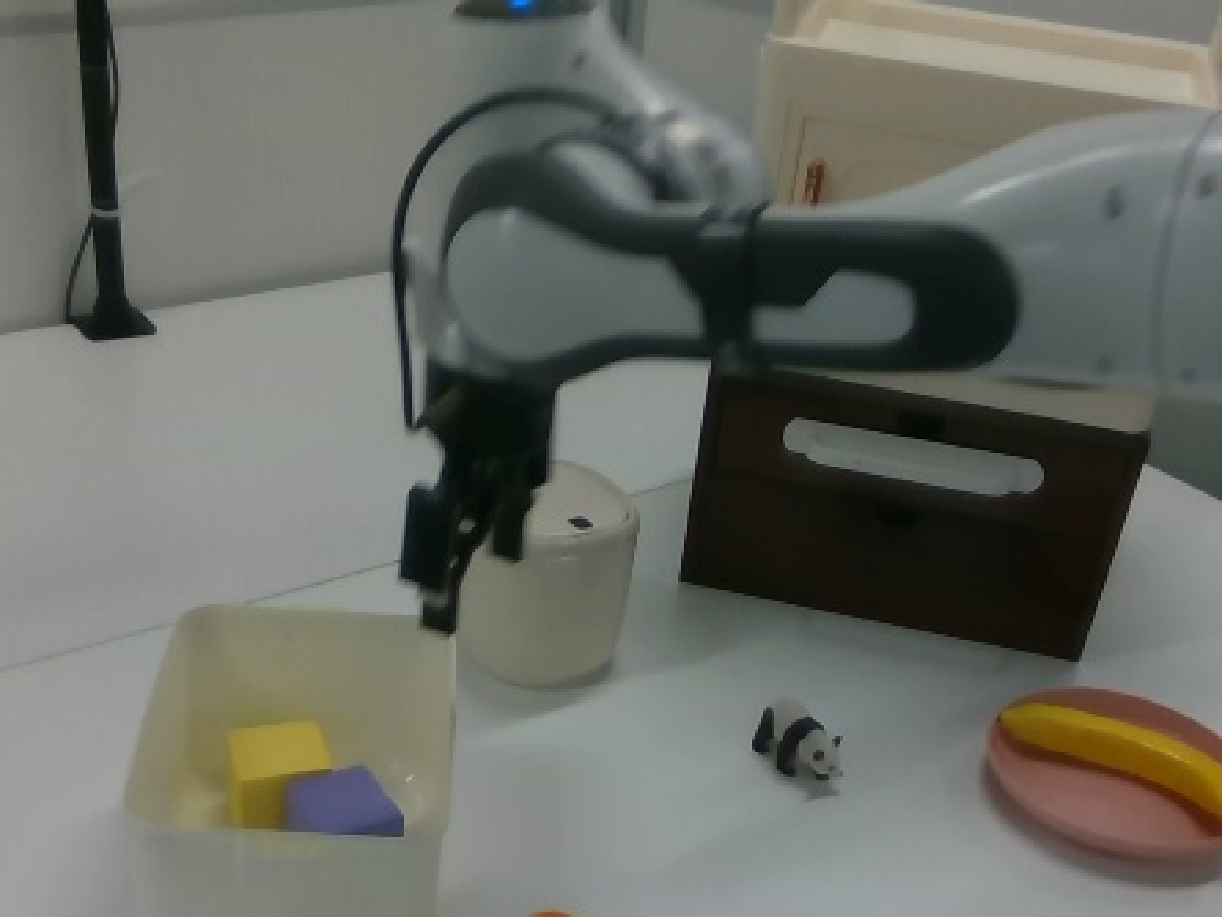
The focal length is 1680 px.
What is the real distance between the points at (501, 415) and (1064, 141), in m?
0.34
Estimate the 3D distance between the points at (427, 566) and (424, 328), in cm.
13.2
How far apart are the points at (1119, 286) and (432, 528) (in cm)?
39.7
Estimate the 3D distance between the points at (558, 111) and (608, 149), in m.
0.07
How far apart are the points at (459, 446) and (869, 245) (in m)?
0.32
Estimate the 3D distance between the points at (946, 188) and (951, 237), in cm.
2.8
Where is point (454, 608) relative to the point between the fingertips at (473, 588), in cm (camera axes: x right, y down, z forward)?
-0.8, 1.3, -5.2
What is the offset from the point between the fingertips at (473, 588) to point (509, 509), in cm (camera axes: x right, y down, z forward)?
2.1, -4.9, 1.2
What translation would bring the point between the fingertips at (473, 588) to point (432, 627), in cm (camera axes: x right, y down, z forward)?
-2.1, 2.4, -4.5
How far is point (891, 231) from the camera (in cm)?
64.1
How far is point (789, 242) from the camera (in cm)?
65.8
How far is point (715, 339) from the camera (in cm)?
69.0
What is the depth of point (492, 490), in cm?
93.3
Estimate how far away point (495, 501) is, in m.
0.94
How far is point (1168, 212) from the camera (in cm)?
61.8
